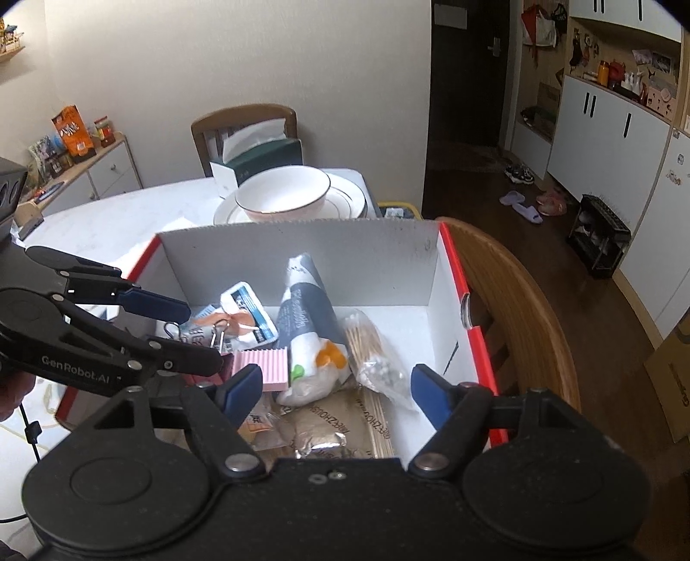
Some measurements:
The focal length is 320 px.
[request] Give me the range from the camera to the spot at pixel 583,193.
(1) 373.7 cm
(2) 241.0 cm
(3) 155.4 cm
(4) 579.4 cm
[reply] 3
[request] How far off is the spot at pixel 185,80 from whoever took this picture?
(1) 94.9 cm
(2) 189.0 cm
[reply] 1
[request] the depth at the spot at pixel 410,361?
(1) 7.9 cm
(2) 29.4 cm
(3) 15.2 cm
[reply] 2
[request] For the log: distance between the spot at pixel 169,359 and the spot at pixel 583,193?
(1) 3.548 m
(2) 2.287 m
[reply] 2
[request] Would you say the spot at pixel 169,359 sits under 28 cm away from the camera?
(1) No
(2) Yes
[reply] 2
